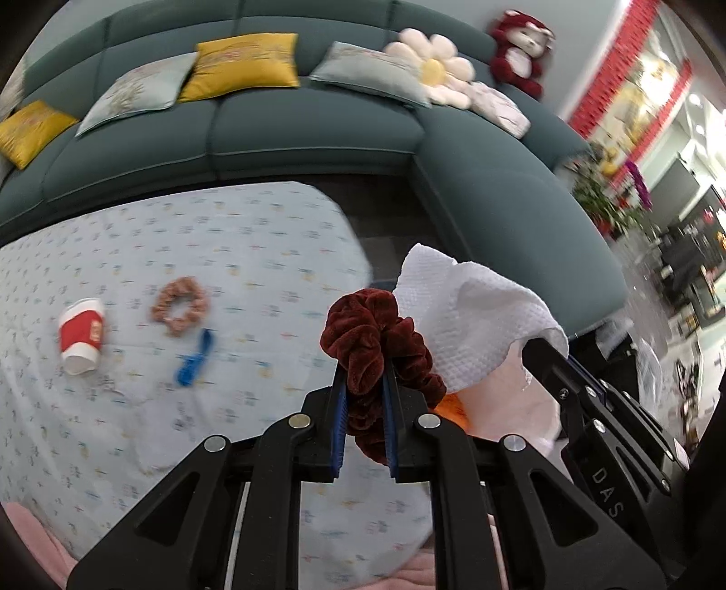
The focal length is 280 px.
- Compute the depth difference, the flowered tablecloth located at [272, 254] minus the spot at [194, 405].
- ~0.122 meters
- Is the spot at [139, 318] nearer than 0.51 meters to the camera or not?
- yes
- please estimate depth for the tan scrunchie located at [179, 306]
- ~0.293 meters
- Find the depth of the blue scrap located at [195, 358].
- ~0.256 meters
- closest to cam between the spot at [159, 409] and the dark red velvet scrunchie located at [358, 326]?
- the dark red velvet scrunchie located at [358, 326]
